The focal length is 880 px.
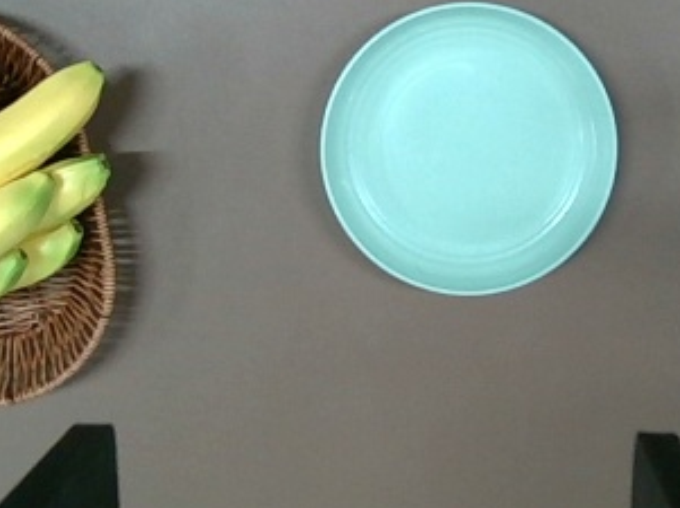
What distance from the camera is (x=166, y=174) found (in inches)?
24.85

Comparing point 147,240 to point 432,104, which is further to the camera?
point 147,240

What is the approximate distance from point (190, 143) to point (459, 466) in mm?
307

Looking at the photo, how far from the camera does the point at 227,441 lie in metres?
0.681

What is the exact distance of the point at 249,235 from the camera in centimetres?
63.6

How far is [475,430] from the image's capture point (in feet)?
2.151

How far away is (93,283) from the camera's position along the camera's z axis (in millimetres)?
635

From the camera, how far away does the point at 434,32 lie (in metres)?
0.574

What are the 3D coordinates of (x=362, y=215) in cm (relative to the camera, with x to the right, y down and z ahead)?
(1.7, -2.7, 60.6)

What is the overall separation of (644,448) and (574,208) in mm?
463

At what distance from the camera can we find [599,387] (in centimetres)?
63.5

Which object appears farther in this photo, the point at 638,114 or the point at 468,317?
the point at 468,317

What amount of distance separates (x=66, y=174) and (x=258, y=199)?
0.129 m

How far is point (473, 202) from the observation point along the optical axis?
1.984ft

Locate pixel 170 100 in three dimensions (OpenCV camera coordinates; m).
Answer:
(-0.117, -0.108, 0.616)

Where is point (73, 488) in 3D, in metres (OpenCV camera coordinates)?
(-0.039, 0.035, 0.141)

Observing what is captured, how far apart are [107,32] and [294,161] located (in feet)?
0.512

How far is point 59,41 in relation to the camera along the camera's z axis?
61.4 centimetres

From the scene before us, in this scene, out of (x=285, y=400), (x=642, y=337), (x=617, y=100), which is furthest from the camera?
(x=285, y=400)

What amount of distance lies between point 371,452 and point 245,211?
0.203m

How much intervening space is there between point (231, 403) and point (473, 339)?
184 mm

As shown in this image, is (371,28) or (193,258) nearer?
(371,28)

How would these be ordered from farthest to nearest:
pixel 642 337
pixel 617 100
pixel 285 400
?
pixel 285 400, pixel 642 337, pixel 617 100
